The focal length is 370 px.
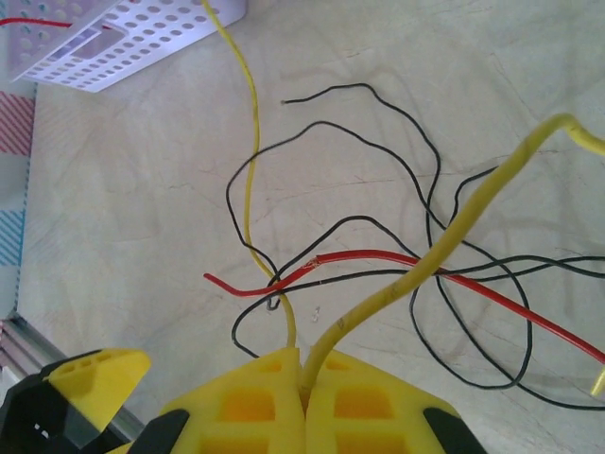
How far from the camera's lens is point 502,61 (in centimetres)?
18.1

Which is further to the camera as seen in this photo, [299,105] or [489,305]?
[299,105]

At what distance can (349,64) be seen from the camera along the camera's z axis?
23.1 centimetres

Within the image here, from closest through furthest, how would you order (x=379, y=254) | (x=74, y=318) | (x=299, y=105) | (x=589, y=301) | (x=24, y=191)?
(x=589, y=301), (x=379, y=254), (x=299, y=105), (x=74, y=318), (x=24, y=191)

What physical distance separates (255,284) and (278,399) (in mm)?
207

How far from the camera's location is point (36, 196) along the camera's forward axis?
0.52 meters

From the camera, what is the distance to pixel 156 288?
0.35m

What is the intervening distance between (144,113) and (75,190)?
16.1 centimetres

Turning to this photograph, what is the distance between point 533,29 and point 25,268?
2.097 feet

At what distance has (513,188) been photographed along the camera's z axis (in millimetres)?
178

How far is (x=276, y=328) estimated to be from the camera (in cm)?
26.1

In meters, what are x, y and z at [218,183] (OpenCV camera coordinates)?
(-0.064, -0.036, 0.298)

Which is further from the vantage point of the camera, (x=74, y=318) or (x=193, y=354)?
(x=74, y=318)

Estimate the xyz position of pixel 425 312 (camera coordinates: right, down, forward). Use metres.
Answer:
(0.069, 0.046, 0.201)

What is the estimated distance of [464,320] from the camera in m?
0.19

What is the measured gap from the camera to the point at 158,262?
34.4 centimetres

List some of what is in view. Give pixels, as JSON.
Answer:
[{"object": "yellow wire", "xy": [454, 227]}, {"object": "red wire", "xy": [378, 254]}]

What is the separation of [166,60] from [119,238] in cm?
18.4
